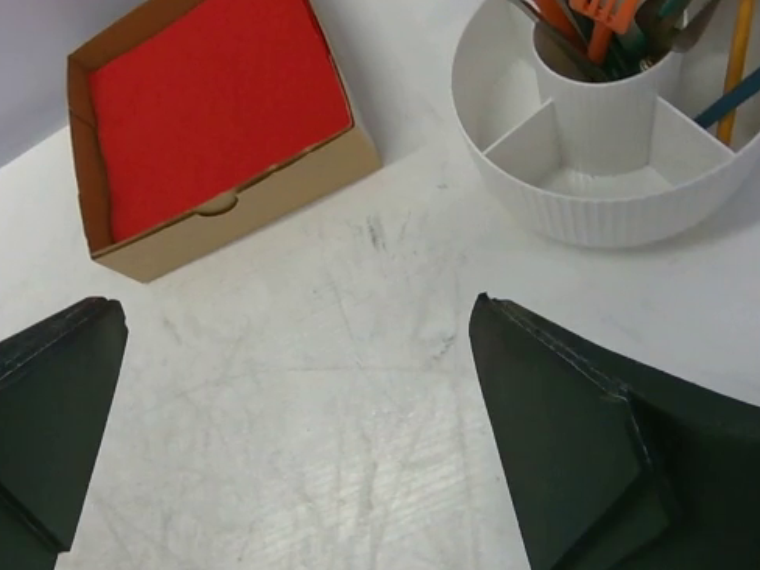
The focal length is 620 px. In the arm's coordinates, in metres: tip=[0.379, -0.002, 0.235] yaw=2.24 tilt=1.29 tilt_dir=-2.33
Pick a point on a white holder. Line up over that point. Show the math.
White holder: at (614, 211)
Spot straight below the gripper: (475, 400)
Gap right in the picture ~ 0.084 m
Gap up in the picture ~ 0.071 m
Picture right, in the arm's axes = (cos(yaw), sin(yaw)) = (cos(2.24), sin(2.24)) = (-0.620, 0.784)
Picture up, in the arm's axes = (-sin(yaw), cos(yaw)) = (-0.784, -0.620)
Move = gap right * picture right + gap up * picture up = 0.084 * (-0.620, 0.784) + 0.071 * (-0.784, -0.620) = (-0.108, 0.022) m
New position = tip + move = (0.379, -0.002) + (-0.108, 0.022) = (0.271, 0.020) m
Length of the move = sqrt((-0.108)**2 + 0.022**2) = 0.110 m
Lined up to begin with (within 0.02 m)? 0.110 >= 0.02, so no
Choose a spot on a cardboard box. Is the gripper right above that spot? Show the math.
Cardboard box: at (246, 211)
Spot straight below the gripper: (475, 400)
Gap right in the picture ~ -0.137 m
Gap up in the picture ~ 0.130 m
Picture right, in the arm's axes = (cos(yaw), sin(yaw)) = (cos(2.24), sin(2.24)) = (-0.620, 0.784)
Picture up, in the arm's axes = (-sin(yaw), cos(yaw)) = (-0.784, -0.620)
Move = gap right * picture right + gap up * picture up = -0.137 * (-0.620, 0.784) + 0.130 * (-0.784, -0.620) = (-0.017, -0.188) m
New position = tip + move = (0.379, -0.002) + (-0.017, -0.188) = (0.362, -0.190) m
Length of the move = sqrt((-0.017)**2 + (-0.188)**2) = 0.189 m
Lined up (within 0.02 m)? 0.189 >= 0.02, so no
